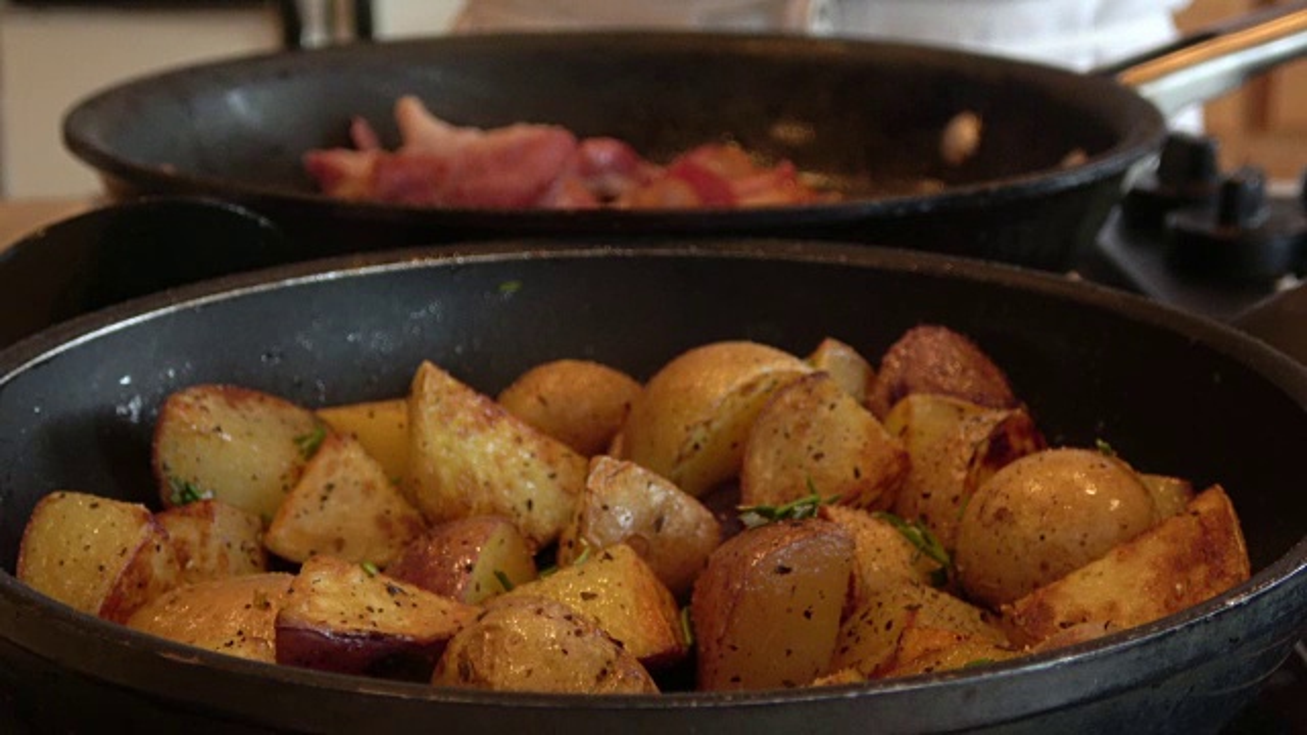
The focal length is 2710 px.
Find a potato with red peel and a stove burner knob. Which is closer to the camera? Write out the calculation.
Potato with red peel: at (1046, 521), depth ≈ 55.5 cm
Stove burner knob: at (1175, 182), depth ≈ 89.6 cm
Depths: 55.5 < 89.6
Closer to the camera: potato with red peel
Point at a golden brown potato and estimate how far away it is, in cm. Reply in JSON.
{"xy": [1144, 574], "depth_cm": 53.1}
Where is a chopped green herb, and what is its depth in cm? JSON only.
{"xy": [785, 511], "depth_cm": 56.5}
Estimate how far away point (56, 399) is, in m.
0.593
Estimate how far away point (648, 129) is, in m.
0.966
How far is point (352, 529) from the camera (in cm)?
59.6
